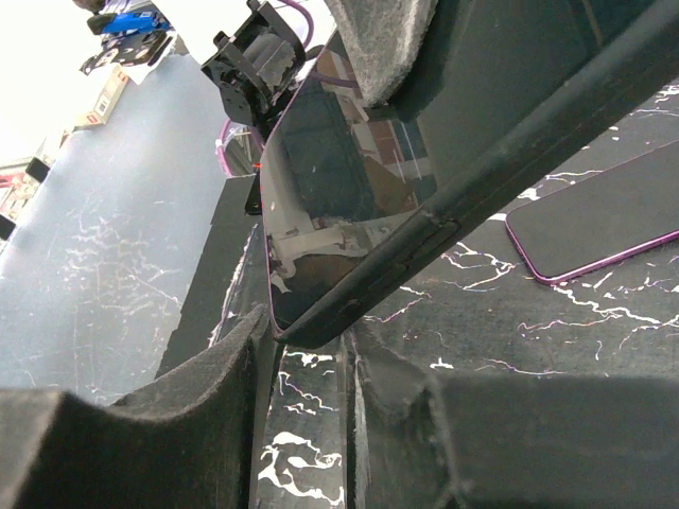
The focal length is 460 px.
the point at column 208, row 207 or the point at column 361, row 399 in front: The point at column 361, row 399
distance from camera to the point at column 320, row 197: 109 millimetres
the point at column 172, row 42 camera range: 774 millimetres
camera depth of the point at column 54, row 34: 996 millimetres
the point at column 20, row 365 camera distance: 501 millimetres
